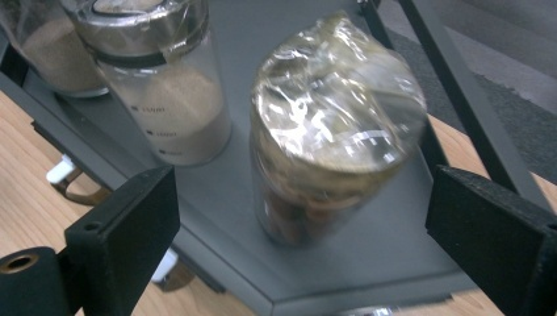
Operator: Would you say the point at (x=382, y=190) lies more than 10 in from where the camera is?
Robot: no
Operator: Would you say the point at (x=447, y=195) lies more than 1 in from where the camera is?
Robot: yes
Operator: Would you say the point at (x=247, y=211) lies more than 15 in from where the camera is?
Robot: no
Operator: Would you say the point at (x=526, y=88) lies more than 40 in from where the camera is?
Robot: yes
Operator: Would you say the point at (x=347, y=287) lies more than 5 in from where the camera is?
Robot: yes
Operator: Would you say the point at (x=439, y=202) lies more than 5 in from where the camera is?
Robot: no
